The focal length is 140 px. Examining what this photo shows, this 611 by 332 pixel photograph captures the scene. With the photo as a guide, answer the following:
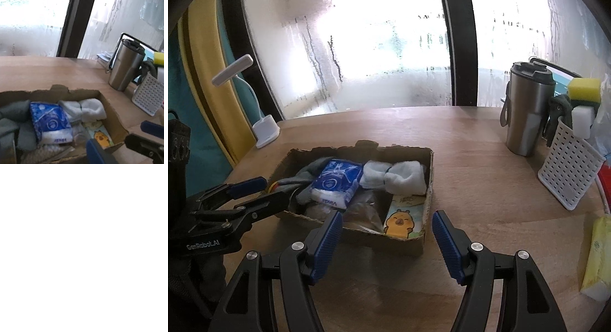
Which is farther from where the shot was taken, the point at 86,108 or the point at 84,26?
the point at 84,26

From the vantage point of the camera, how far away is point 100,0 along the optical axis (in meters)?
0.49

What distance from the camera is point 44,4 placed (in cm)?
43.8

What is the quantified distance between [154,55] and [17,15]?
47.2 cm

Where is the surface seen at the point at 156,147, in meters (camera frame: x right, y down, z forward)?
(0.084, 0.062, 0.119)

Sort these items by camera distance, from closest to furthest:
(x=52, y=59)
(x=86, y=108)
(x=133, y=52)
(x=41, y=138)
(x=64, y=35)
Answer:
(x=41, y=138)
(x=86, y=108)
(x=133, y=52)
(x=52, y=59)
(x=64, y=35)

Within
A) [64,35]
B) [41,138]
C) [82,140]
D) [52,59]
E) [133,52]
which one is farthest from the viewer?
[64,35]

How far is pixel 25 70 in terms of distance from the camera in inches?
15.02

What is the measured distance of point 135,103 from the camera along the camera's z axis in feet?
1.43

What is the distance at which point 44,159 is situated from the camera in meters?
0.16

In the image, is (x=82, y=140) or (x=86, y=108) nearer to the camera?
(x=82, y=140)

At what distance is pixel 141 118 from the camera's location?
392 millimetres

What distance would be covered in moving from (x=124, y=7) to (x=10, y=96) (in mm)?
622

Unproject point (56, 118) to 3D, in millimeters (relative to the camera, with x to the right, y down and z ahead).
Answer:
(-37, 53, 197)

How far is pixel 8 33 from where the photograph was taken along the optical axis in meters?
0.43

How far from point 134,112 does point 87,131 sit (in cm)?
22.9

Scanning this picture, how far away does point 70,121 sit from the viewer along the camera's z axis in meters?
0.22

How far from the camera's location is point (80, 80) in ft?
1.42

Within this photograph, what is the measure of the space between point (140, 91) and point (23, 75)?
14.18 inches

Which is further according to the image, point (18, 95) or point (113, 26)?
point (113, 26)

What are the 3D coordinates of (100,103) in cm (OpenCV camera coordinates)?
(3.6, 4.0, 26.3)

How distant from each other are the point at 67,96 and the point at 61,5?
0.40 m

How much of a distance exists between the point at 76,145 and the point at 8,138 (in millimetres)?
101
